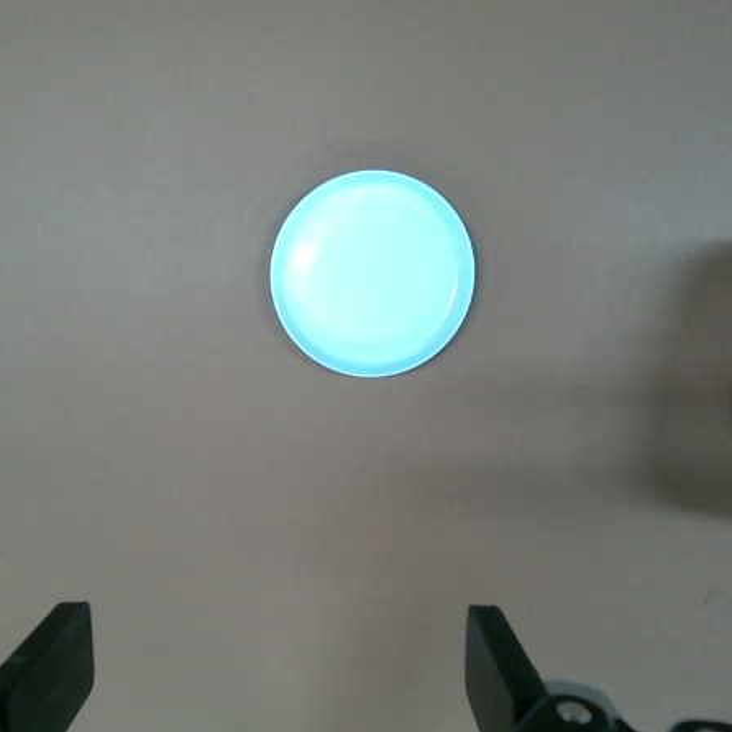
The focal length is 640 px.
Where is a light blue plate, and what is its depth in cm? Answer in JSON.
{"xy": [373, 255], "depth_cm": 58.9}
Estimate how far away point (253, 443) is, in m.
0.64
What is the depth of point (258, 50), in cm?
57.5
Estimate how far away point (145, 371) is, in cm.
63.2
